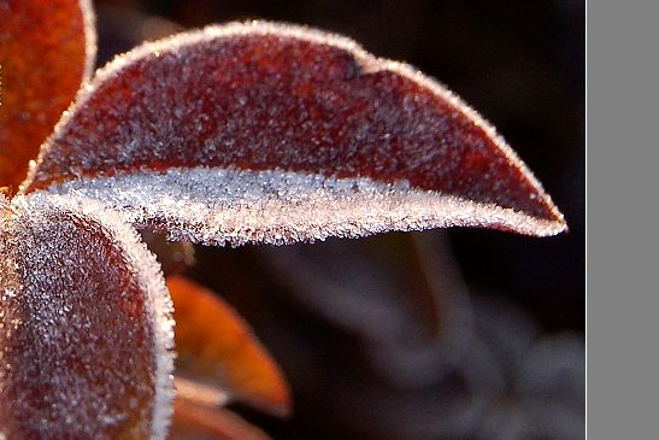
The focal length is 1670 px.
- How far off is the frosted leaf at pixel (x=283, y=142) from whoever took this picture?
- About 13.3 cm from the camera.
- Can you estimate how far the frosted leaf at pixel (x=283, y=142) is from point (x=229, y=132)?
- Looks like 0.4 cm.
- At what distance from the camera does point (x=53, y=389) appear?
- Estimated at 11.7 cm.
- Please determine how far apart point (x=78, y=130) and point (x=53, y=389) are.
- roughly 2.3 cm
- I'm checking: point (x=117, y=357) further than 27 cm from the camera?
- no
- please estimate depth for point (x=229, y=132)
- Roughly 13.3 cm.
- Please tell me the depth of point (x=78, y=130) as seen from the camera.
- Its depth is about 13.0 cm.
